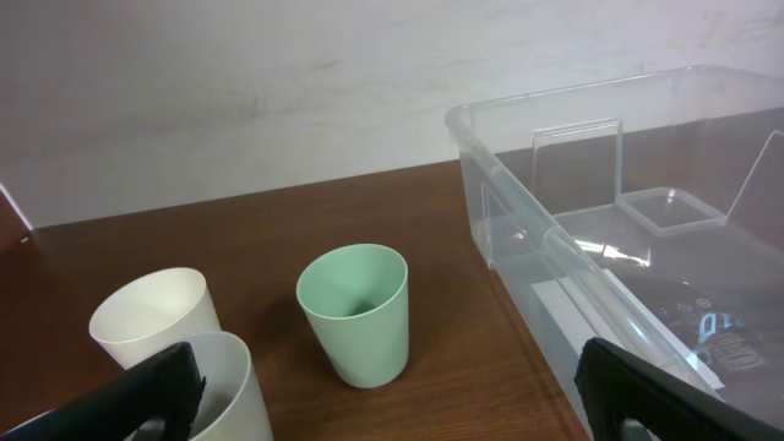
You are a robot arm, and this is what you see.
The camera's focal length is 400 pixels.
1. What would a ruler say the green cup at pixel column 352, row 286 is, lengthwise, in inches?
It measures roughly 4.0 inches.
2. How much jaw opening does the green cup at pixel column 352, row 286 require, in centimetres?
Around 6.5 centimetres across.
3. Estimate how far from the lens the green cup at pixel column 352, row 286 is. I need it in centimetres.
Roughly 31.6 centimetres from the viewpoint.
